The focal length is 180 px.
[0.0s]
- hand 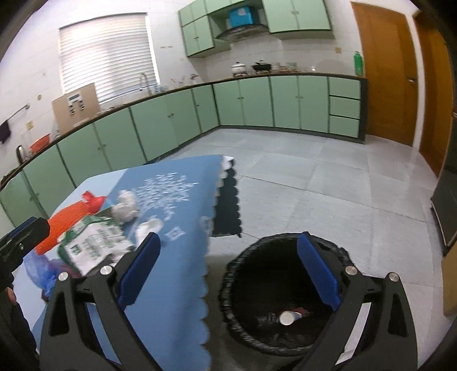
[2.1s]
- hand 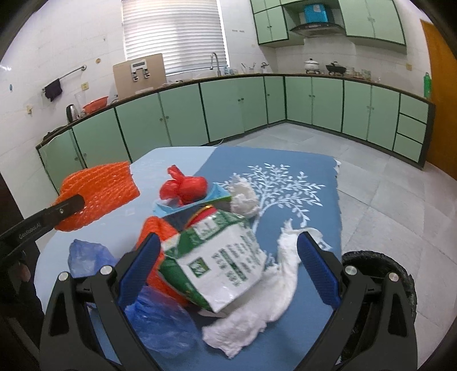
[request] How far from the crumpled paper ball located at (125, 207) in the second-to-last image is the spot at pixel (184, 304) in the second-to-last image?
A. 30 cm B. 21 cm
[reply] B
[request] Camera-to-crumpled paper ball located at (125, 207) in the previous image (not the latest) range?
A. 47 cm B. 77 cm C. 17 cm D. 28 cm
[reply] D
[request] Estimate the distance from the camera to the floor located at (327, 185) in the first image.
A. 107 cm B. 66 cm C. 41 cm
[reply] A
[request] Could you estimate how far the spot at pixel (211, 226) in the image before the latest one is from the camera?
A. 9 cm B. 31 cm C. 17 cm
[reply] B
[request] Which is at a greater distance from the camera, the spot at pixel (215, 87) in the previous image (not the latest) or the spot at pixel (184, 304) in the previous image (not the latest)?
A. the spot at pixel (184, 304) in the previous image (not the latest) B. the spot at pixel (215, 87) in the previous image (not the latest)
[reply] B
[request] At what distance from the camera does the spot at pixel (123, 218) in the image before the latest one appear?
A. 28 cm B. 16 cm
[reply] A
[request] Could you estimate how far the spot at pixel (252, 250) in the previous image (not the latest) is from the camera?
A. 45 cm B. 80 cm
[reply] A
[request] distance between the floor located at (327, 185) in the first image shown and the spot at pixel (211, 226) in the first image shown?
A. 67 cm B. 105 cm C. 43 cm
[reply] B
